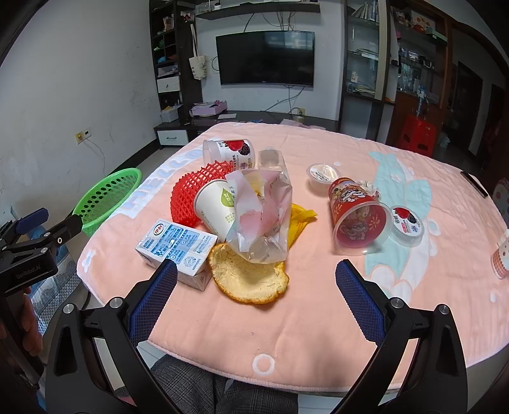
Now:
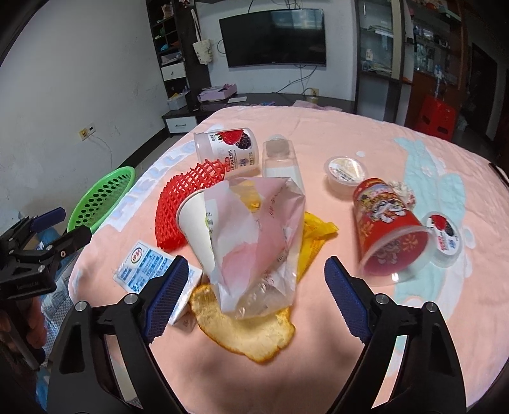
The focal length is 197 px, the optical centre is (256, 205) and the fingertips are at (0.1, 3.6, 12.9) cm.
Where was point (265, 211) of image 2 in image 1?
[266, 192]
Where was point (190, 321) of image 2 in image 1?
[205, 278]
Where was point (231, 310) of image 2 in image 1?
[246, 251]
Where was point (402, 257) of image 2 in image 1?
[369, 234]
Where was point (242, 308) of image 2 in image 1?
[252, 252]
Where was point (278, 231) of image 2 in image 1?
[274, 208]
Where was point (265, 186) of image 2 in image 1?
[266, 175]
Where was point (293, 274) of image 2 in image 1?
[285, 241]
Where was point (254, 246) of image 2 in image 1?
[259, 213]
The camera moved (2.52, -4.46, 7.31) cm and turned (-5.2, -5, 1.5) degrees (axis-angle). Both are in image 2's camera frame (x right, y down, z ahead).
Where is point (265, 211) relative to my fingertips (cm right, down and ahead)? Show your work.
In image 1: (266, 192)
Lens distortion: small
With the camera's turn undone = (266, 192) rotated by (5.2, 5, -1.5) degrees = (283, 173)
Disparity in y = 173 - 211 = -38 px
Pixels from centre = 173 - 205 = -32 px
Depth = (focal length * move down - pixels from centre * move ahead) / disparity = (197 * (-4.46) - (-32) * 7.31) / (-38) = (-878.62 - (-233.92)) / (-38) = -644.7 / (-38) = 17.0 cm
Right of the camera = (x - centre x) * depth / focal length = (265 - 256) * 17.0 / 197 = 0.8 cm
Down from the camera = (y - centre y) * depth / focal length = (211 - 205) * 17.0 / 197 = 0.5 cm
Offset = (right, down, depth) - fingertips = (0.8, 0.5, 17.0) - (0.1, 3.6, 12.9) = (0.7, -3.1, 4.1) cm
Would closing now pinch that exact spot? no
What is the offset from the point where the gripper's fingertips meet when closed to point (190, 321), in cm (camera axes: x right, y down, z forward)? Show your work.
In image 1: (205, 278)
Lens distortion: too large to triangulate
Depth by eye ≈ 16.3 cm
Right of the camera ≈ -6.5 cm
Down from the camera ≈ 11.5 cm
Offset = (right, down, depth) - fingertips = (-6.5, 11.5, 16.3) - (0.1, 3.6, 12.9) = (-6.6, 7.9, 3.4) cm
Would closing now pinch that exact spot? no
